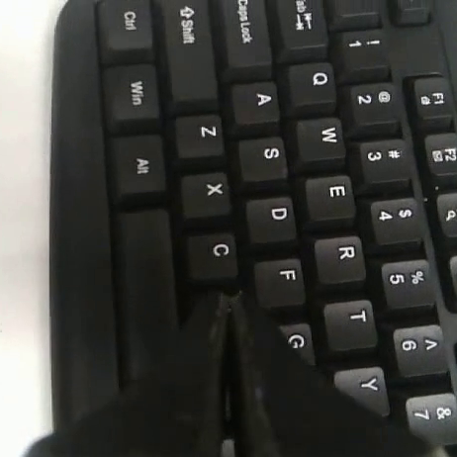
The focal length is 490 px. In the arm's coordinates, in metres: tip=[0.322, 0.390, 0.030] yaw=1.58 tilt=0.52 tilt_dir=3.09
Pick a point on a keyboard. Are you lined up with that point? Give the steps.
Keyboard: pixel (288, 152)
Going straight down, the gripper lands at: (223, 345)
Gap right in the picture ≈ 0.021 m
Gap up in the picture ≈ 0.060 m
Picture right, in the arm's axes = (cos(yaw), sin(yaw)) = (cos(1.58), sin(1.58)) = (-0.009, 1.000)
Picture up, in the arm's axes = (-sin(yaw), cos(yaw)) = (-1.000, -0.009)
Move = gap right · picture right + gap up · picture up = 0.021 · (-0.009, 1.000) + 0.060 · (-1.000, -0.009) = (-0.060, 0.020) m
New position = tip + move = (0.322, 0.390) + (-0.060, 0.020) = (0.262, 0.410) m
Length of the move = √((-0.060)² + 0.020²) = 0.063 m
Lined up (within 0.02 m)? 0.063 ≥ 0.02, so no
